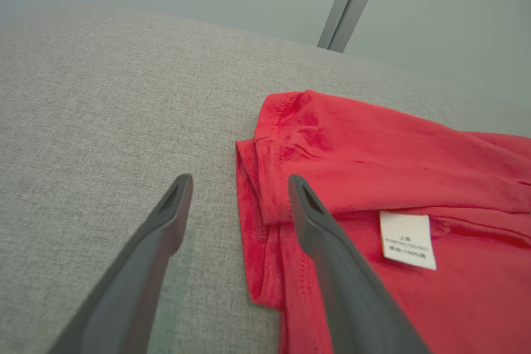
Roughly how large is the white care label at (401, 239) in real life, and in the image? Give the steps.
True size ≈ 3.0 cm
Edge pixels: (381, 238), (431, 242)
Size in pixels = √((431 − 381)² + (242 − 238)²) = 50 px
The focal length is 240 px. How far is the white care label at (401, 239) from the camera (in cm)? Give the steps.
Depth = focal length × true size ÷ size in pixels = 240 × 3.0 ÷ 50 = 14.4 cm
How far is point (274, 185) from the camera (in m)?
0.141
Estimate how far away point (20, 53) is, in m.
0.214
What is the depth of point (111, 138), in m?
0.160
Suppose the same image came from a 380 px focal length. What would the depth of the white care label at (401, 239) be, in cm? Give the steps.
Depth = focal length × true size ÷ size in pixels = 380 × 3.0 ÷ 50 = 22.8 cm
